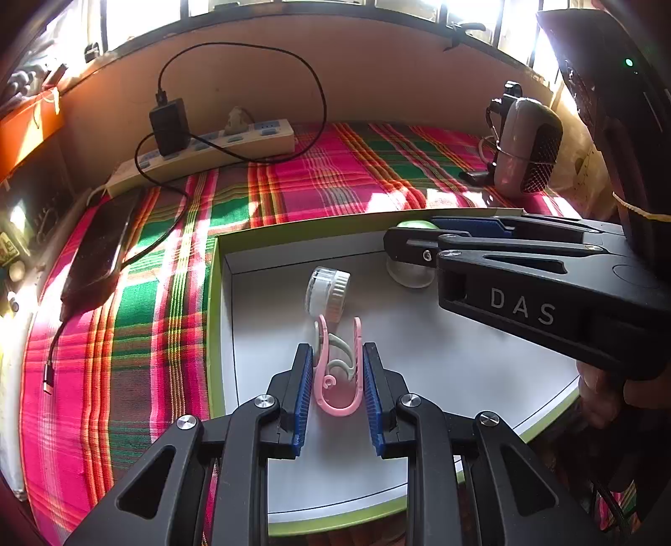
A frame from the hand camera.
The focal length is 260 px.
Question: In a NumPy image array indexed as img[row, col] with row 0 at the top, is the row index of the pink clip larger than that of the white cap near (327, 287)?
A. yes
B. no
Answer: A. yes

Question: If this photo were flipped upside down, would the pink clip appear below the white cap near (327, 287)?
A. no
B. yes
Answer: A. no

